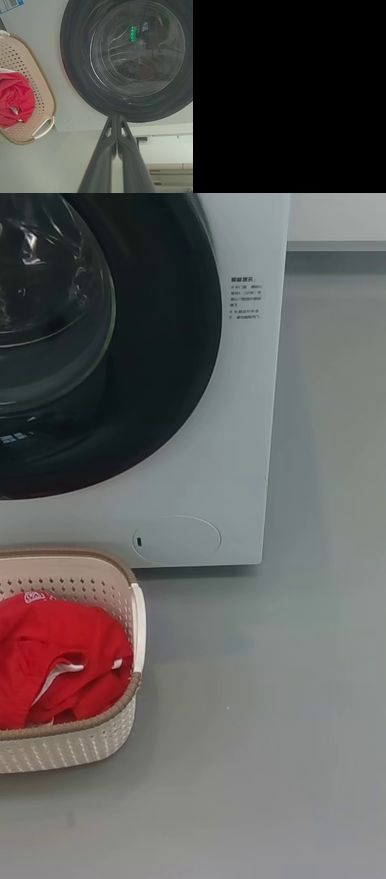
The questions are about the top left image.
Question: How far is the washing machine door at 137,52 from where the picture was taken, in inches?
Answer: 18.5

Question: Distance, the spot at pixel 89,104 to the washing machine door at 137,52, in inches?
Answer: 10.5

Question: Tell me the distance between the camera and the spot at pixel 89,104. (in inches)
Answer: 21.9

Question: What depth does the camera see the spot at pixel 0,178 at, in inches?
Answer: 17.6

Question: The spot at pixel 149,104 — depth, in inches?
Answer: 18.3

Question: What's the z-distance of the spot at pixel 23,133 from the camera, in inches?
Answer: 17.2

